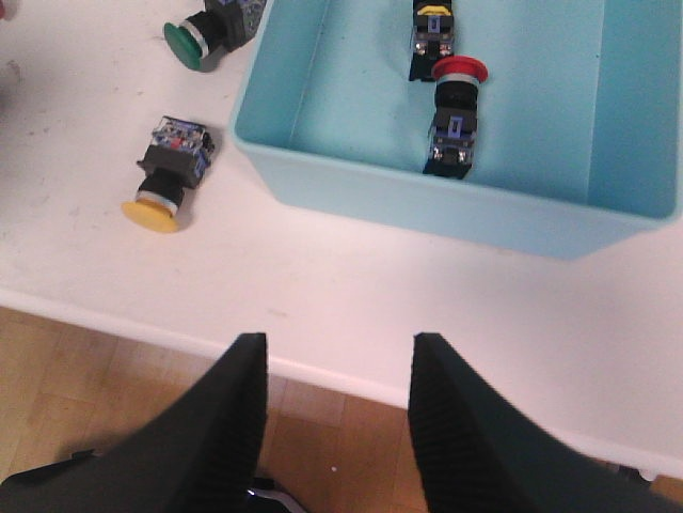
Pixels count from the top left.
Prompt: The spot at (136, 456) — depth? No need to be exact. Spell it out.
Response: Seven centimetres.

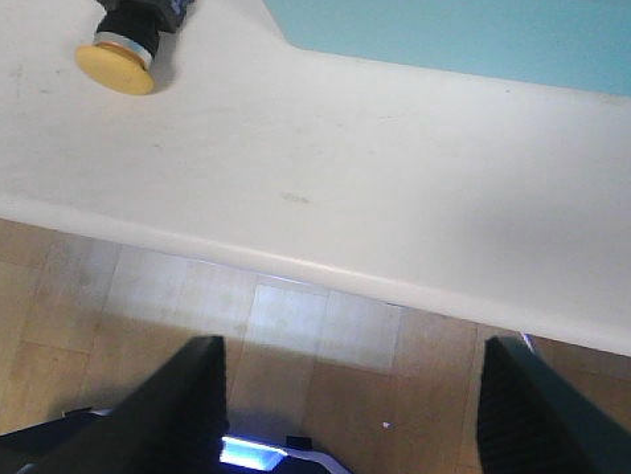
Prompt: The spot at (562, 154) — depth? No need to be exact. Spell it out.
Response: Thirty-one centimetres.

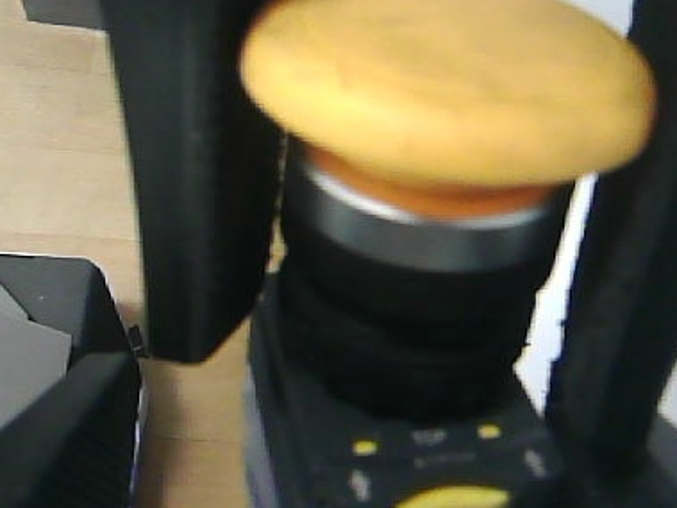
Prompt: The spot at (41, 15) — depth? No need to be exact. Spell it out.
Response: One hundred sixteen centimetres.

